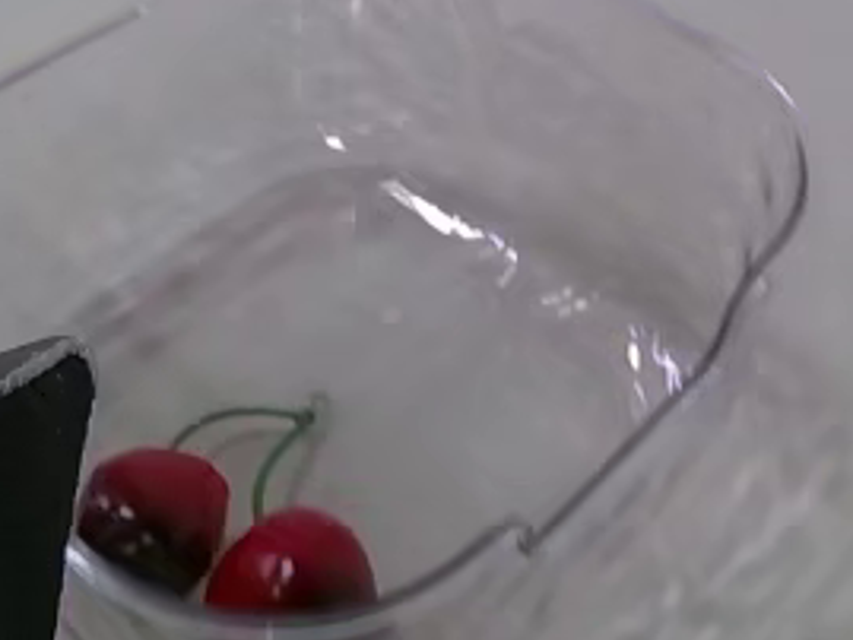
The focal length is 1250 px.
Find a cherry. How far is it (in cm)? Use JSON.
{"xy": [153, 508], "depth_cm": 21.9}
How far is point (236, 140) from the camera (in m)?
0.32
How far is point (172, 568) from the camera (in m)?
0.22
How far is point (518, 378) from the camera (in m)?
0.27
